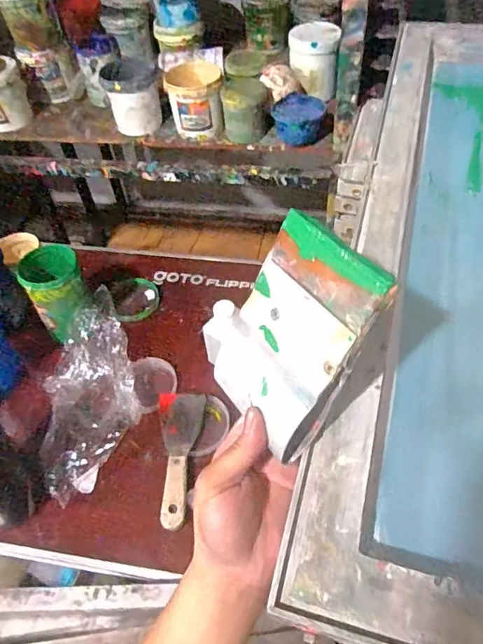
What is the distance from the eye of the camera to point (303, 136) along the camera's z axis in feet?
3.449

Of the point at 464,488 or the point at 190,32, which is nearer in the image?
the point at 464,488

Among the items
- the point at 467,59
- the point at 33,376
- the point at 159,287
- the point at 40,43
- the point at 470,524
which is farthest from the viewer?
the point at 40,43

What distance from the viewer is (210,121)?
1.099 metres

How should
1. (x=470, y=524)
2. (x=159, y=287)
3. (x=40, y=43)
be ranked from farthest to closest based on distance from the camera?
(x=40, y=43) > (x=159, y=287) > (x=470, y=524)

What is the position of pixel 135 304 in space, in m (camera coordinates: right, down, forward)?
(-0.201, -0.034, 0.939)

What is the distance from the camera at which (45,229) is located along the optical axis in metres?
1.543

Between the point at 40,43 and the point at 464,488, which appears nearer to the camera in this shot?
the point at 464,488

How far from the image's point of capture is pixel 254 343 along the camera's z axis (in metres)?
0.304

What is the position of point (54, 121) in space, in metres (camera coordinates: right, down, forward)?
(-0.480, -0.514, 1.271)

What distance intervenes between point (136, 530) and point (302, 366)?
0.583 m

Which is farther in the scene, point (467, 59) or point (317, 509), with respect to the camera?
point (467, 59)

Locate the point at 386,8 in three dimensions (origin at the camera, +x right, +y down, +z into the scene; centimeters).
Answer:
(18.1, -39.2, 62.0)

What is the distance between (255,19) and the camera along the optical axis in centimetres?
132.2

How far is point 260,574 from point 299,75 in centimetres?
110.8

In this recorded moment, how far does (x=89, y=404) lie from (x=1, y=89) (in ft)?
2.760

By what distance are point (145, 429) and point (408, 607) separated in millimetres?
536

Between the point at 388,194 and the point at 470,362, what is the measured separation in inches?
6.71

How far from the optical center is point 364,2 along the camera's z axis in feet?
1.925

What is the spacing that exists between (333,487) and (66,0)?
1650 millimetres

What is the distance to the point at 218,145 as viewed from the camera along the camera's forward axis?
113.0 centimetres

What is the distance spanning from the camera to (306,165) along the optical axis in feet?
3.581

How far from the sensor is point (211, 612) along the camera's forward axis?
0.921ft
